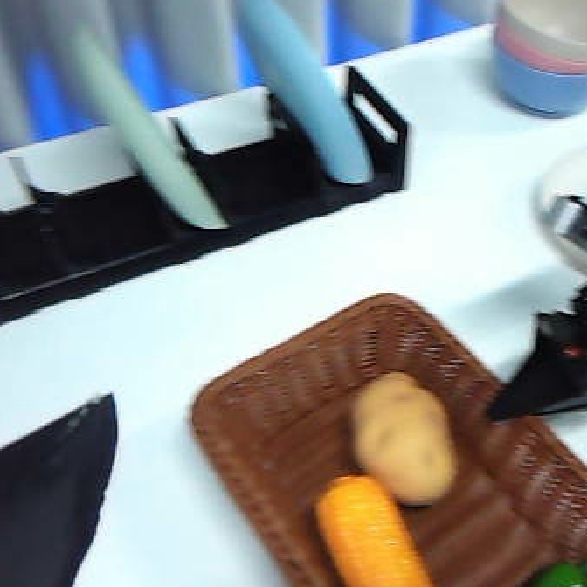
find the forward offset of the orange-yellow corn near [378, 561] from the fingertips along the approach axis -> Approximately 266 millimetres.
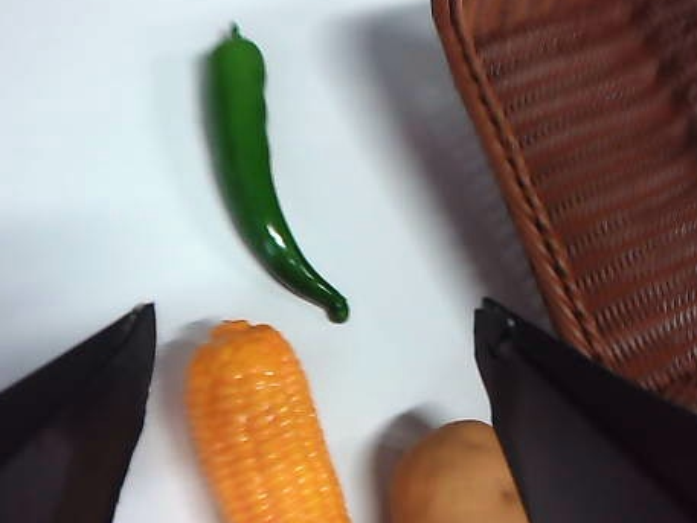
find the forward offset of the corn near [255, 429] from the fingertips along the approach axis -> Approximately 102 millimetres.
